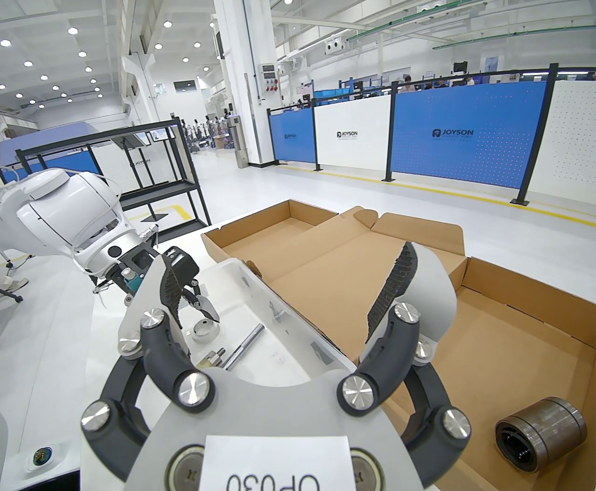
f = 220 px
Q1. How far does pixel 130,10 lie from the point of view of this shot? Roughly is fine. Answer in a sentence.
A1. That's 3.2 m.

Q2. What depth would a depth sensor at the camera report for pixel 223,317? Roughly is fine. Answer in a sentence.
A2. That's 0.4 m.

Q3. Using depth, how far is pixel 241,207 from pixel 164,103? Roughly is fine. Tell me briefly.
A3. Straight line: 3.9 m.

